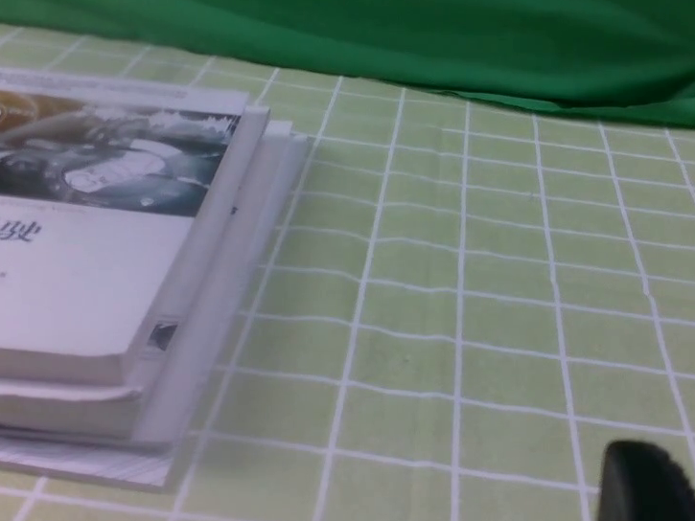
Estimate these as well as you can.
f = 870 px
The point at (417,229) appears at a camera distance of 45.0 centimetres.
From where the picture was taken, the point at (313,509) is about 29.4 centimetres away.
The point at (544,209) is at a depth of 47.6 centimetres.
The Euclidean distance from the point at (417,229) to the point at (243,41) measures 24.7 centimetres.
